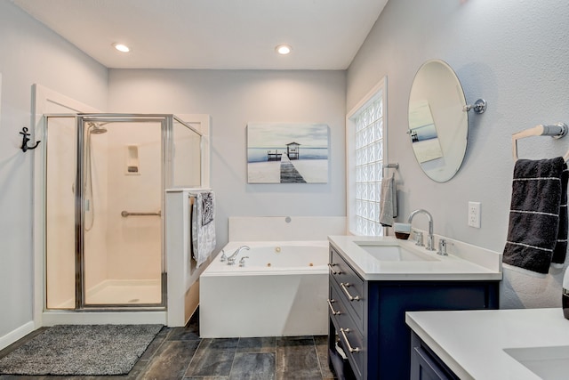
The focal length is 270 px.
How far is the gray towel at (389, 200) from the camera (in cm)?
193.6
